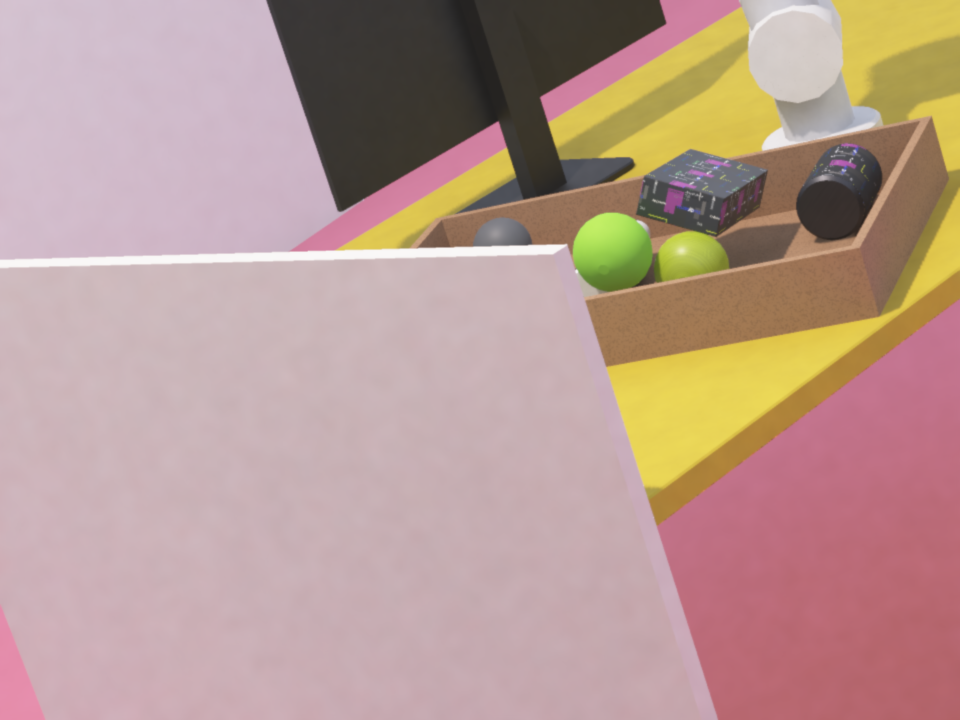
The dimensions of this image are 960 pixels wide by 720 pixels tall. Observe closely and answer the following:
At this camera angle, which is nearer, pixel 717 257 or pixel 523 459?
pixel 523 459

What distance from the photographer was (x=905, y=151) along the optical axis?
342.3cm

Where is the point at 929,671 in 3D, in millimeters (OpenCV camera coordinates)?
(558, 386, 4002)

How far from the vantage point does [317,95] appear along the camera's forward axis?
372.1 centimetres

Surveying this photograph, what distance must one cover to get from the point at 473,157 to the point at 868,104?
3.16 metres

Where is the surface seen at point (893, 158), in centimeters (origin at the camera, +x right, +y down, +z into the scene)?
(45.4, -22.1, 353.9)

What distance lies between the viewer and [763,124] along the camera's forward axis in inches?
156.61

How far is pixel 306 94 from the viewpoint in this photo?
3.71 m

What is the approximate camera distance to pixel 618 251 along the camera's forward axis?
333.1 cm

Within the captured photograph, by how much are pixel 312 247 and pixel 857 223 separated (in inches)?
134.17

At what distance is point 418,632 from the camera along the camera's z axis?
319.7cm

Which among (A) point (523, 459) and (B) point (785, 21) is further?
(B) point (785, 21)

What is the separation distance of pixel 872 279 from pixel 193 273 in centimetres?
67.1

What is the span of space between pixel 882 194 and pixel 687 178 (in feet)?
0.72

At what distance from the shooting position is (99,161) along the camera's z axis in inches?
249.98

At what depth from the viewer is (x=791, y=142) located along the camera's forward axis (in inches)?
147.11

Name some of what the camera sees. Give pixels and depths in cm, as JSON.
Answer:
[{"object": "monitor", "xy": [448, 83], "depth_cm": 386.4}, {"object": "box", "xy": [701, 192], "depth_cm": 336.4}]

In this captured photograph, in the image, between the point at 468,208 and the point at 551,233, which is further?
the point at 468,208
